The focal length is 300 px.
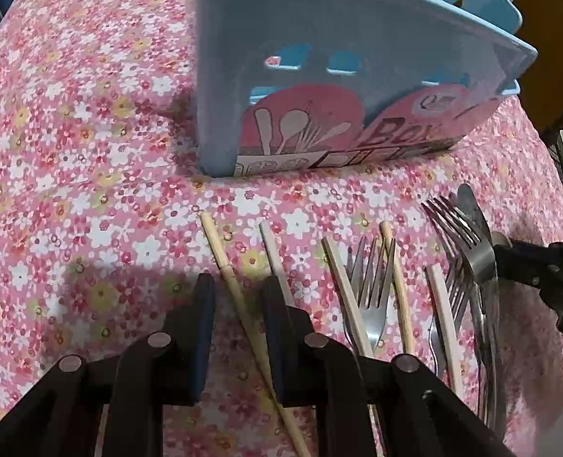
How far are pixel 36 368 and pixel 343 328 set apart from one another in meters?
0.15

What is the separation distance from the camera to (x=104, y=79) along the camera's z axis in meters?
0.14

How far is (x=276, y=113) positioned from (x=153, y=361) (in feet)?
0.29

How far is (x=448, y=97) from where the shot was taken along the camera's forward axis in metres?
0.11

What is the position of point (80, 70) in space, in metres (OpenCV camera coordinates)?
(-0.126, -0.102, 0.139)

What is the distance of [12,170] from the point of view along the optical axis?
0.374ft

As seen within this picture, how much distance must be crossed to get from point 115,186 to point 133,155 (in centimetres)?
2.0

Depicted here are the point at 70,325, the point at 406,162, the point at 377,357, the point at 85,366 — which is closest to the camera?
the point at 85,366

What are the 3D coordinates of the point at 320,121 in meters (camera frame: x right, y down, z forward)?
(0.016, -0.041, 0.110)

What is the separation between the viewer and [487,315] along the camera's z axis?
15.0 centimetres

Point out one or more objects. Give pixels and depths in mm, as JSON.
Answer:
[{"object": "pink flowered cloth", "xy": [60, 139], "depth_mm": 127}]

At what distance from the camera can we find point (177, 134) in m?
0.14

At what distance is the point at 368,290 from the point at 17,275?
174 millimetres

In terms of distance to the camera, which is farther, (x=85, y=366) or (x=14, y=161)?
(x=14, y=161)

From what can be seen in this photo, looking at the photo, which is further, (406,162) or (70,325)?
(406,162)

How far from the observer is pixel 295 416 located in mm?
115

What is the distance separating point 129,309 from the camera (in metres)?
0.11

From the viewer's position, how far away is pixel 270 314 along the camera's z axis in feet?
0.32
